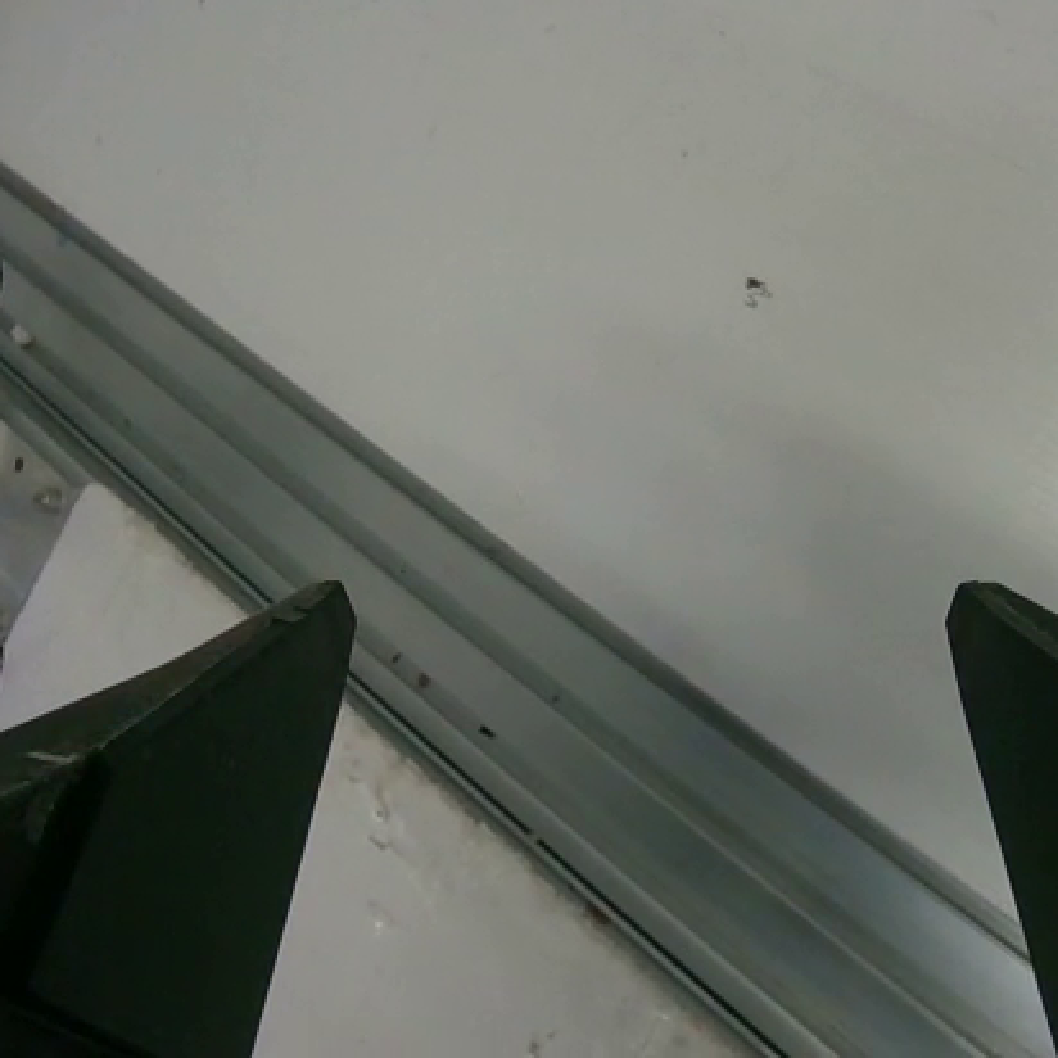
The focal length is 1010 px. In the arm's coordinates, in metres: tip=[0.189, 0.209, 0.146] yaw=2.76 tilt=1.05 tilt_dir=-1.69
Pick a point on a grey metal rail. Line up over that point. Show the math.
Grey metal rail: pixel (792, 915)
Spot straight below the gripper: (879, 603)
Offset right in the image ≈ -0.030 m
Offset up in the image ≈ -0.090 m
Image right, in the arm's axes = (cos(yaw), sin(yaw)) = (cos(2.76), sin(2.76)) = (-0.928, 0.372)
Image up, in the arm's axes = (-sin(yaw), cos(yaw)) = (-0.372, -0.928)
Move = offset right * image right + offset up * image up = -0.030 * (-0.928, 0.372) + (-0.090) * (-0.372, -0.928) = (0.061, 0.072) m
New position = tip + move = (0.189, 0.209) + (0.061, 0.072) = (0.250, 0.281) m
Length of the move = sqrt(0.061^2 + 0.072^2) = 0.094 m
Lined up before moving (within 0.02 m)? 0.094 >= 0.02, so no
